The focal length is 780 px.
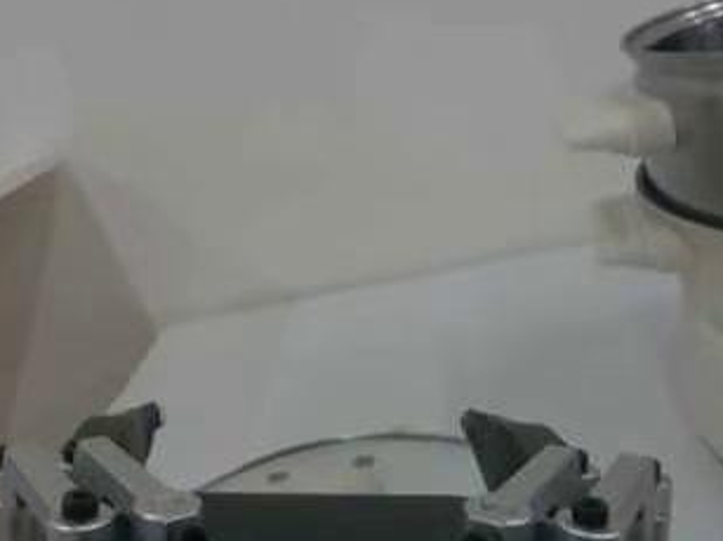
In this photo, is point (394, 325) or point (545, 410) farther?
point (394, 325)

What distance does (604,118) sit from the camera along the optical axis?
0.368 meters

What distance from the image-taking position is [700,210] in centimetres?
35.7

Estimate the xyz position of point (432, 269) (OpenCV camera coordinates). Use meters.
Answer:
(0.067, -0.002, 0.768)

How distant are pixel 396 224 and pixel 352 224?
0.143ft

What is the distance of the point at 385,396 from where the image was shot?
0.572 meters

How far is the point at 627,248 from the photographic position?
15.47 inches

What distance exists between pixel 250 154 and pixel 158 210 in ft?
0.379

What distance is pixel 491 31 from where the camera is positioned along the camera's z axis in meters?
0.695

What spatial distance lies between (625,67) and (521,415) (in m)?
0.353

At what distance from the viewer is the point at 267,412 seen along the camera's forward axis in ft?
1.940

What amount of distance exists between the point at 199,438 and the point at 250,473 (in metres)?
0.085

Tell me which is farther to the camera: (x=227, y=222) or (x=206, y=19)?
(x=227, y=222)

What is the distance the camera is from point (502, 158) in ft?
2.404

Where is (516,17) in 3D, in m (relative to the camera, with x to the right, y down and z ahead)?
(0.136, -0.224, 0.690)

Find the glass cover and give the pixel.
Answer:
(328,464)

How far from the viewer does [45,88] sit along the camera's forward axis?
74.4cm

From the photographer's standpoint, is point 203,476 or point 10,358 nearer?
point 203,476
